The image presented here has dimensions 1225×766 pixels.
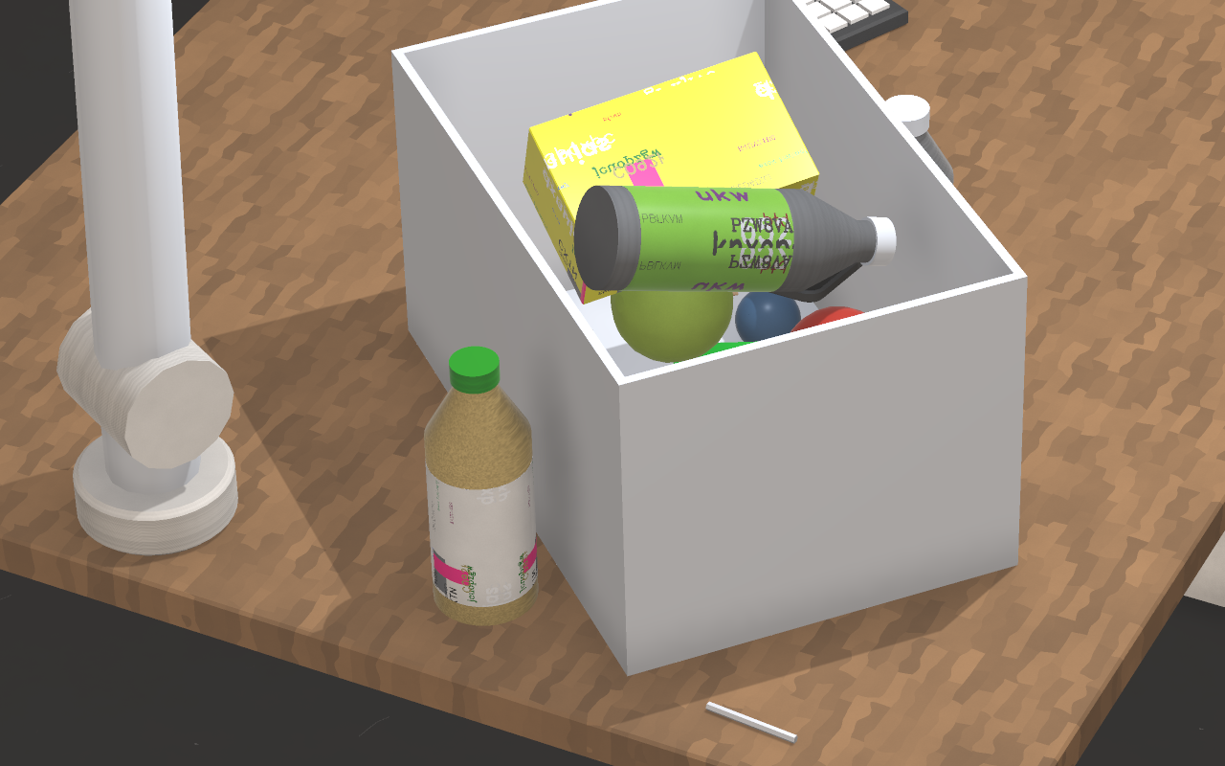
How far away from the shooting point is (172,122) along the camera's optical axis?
2932 millimetres

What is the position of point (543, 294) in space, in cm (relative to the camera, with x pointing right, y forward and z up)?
(-4.1, 294.4, 5.3)

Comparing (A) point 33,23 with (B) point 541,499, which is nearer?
(B) point 541,499

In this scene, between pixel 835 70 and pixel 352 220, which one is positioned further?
pixel 352 220

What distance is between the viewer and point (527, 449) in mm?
2963

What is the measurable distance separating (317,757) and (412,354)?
1.097 m

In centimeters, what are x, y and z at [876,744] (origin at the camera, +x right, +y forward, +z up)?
(15.6, 292.5, -21.3)

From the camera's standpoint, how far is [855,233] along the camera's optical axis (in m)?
3.016

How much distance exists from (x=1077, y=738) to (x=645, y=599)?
26.9 cm

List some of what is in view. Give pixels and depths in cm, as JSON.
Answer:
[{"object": "ball", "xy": [766, 316], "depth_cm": 319.9}, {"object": "bottle", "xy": [480, 497], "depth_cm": 295.9}]

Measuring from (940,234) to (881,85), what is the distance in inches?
18.52

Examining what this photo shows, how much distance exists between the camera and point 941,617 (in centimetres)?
301.6

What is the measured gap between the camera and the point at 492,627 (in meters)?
3.018

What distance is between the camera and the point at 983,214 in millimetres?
3349

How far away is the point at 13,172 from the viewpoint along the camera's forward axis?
498.8cm

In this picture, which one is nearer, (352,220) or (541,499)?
(541,499)

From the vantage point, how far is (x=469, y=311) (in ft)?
10.197

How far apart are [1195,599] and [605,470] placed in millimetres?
1595
